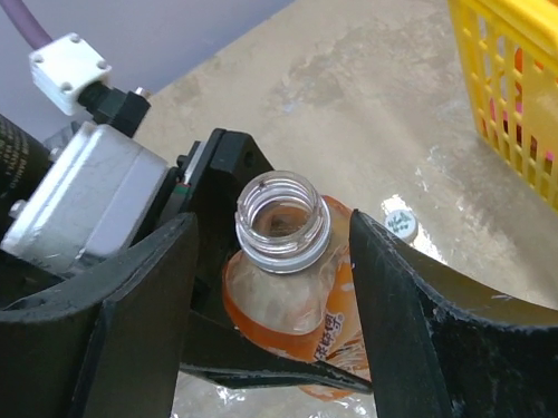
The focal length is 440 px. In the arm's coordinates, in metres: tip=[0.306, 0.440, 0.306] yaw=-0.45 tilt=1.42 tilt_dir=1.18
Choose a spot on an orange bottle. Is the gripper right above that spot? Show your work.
Orange bottle: pixel (287, 285)
Going straight down, the gripper lands at: (271, 220)
Gap right in the picture ≈ 0.000 m
Gap up in the picture ≈ -0.018 m
Picture right, in the arm's axes = (cos(yaw), sin(yaw)) = (cos(-0.45), sin(-0.45)) = (0.900, -0.435)
Picture up, in the arm's axes = (-sin(yaw), cos(yaw)) = (0.435, 0.900)
Move = gap right × picture right + gap up × picture up = 0.000 × (0.900, -0.435) + (-0.018) × (0.435, 0.900) = (-0.008, -0.016) m
New position = tip + move = (0.306, 0.440) + (-0.008, -0.016) = (0.298, 0.424) m
Distance to move = √((-0.008)² + (-0.016)²) = 0.018 m
Lined up (within 0.02 m)? 0.018 < 0.02, so yes
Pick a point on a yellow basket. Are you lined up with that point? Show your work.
Yellow basket: pixel (550, 94)
Going straight down, the gripper lands at: (271, 220)
Gap right in the picture ≈ 0.126 m
Gap up in the picture ≈ 0.098 m
Picture right, in the arm's axes = (cos(yaw), sin(yaw)) = (cos(-0.45), sin(-0.45)) = (0.900, -0.435)
Picture up, in the arm's axes = (-sin(yaw), cos(yaw)) = (0.435, 0.900)
Move = gap right × picture right + gap up × picture up = 0.126 × (0.900, -0.435) + 0.098 × (0.435, 0.900) = (0.156, 0.033) m
New position = tip + move = (0.306, 0.440) + (0.156, 0.033) = (0.462, 0.473) m
Distance to move = √(0.156² + 0.033²) = 0.159 m
Lined up (within 0.02 m)? 0.159 ≥ 0.02, so no
